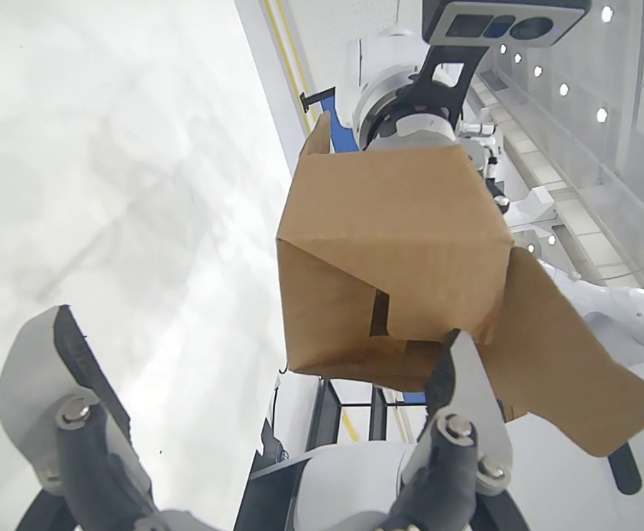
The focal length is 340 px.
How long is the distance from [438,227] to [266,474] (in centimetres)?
81.0

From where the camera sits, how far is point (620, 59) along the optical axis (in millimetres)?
4493

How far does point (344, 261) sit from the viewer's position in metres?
0.125

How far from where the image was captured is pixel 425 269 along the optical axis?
121mm

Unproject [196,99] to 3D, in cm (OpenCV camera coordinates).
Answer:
(-15.0, -20.0, 42.1)

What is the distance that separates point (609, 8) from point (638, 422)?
6.271m

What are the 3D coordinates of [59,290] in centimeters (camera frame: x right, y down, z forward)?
(-17.8, 1.5, 20.9)

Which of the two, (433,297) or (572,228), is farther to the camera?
(572,228)

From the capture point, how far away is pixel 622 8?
14.065ft

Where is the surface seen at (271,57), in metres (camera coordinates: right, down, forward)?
(-0.362, -1.477, 2.598)

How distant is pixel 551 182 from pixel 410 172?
6541 millimetres

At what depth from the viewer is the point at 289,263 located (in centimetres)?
13.4

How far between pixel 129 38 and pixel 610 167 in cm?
622.3

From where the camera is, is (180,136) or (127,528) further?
(180,136)

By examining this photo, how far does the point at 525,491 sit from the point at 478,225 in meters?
0.413

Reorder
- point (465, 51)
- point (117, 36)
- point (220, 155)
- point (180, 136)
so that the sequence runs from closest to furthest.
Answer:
point (465, 51) < point (117, 36) < point (180, 136) < point (220, 155)

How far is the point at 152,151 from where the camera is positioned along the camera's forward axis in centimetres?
32.8

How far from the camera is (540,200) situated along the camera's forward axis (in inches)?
212.98

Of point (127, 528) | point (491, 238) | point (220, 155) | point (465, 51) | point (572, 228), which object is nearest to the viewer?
point (127, 528)

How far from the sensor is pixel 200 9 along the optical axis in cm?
46.4

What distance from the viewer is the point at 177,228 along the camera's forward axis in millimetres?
347

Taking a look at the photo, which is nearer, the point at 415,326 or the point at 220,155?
the point at 415,326

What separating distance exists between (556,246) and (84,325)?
6158mm
